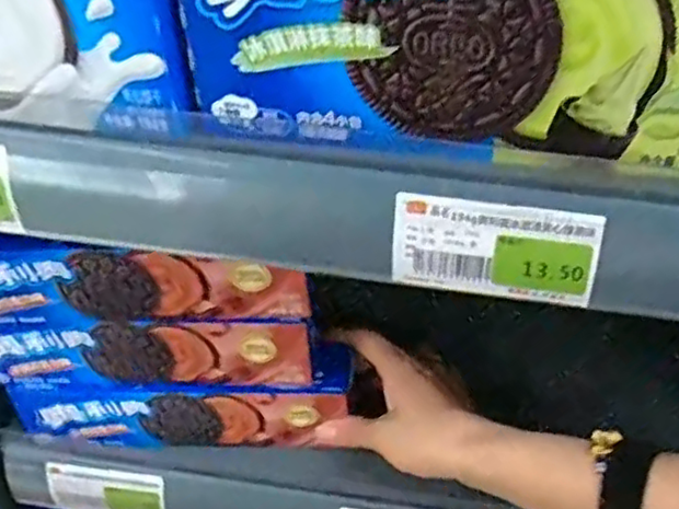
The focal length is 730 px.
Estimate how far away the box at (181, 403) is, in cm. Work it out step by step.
Edges: (25, 430), (352, 388)
True span: about 21.5 cm
Span in pixels = sqrt((352 - 25)^2 + (430 - 388)^2) = 330 px
Distance = focal length * true span / span in pixels = 730 * 21.5 / 330 = 47.6 cm
